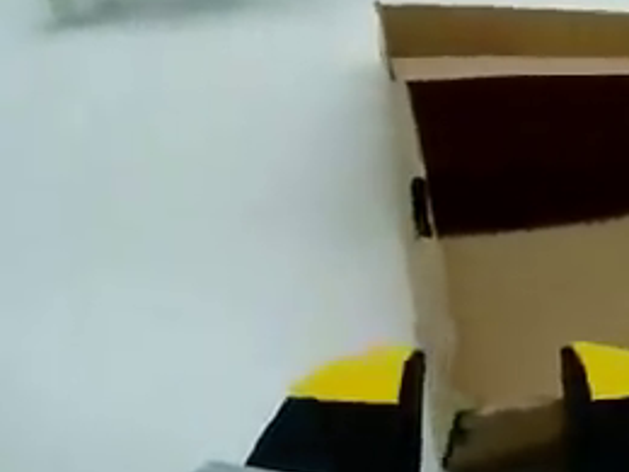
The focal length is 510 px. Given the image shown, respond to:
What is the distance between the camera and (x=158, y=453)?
22.4cm

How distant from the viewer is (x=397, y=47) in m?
0.359

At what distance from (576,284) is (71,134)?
37.0 cm

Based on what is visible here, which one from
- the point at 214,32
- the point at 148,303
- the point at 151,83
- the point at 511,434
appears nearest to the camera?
the point at 511,434

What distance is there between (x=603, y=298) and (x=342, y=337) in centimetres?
13.5

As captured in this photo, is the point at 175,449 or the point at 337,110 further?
the point at 337,110

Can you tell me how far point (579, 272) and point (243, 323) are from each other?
0.178 meters

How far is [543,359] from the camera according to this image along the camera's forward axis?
0.221 m

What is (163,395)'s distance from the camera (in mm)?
241

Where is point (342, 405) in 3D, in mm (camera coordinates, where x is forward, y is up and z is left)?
(97, -33, -3)

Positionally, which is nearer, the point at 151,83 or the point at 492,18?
the point at 492,18

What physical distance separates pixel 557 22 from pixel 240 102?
254 millimetres

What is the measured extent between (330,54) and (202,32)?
5.25 inches

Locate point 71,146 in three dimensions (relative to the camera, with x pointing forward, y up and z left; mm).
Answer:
(364, 55, 194)

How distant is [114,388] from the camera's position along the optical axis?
0.806ft

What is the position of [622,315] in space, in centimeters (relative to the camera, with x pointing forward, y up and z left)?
(22.5, -4.7, -15.1)

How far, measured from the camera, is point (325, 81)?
1.232 ft

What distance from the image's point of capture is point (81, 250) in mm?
302

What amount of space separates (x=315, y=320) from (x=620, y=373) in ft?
0.594

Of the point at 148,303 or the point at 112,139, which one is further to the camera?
the point at 112,139

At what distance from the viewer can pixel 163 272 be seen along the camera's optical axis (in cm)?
28.6

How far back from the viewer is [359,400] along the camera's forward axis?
3.85 inches

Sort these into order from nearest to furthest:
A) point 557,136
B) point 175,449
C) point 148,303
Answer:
1. point 175,449
2. point 557,136
3. point 148,303
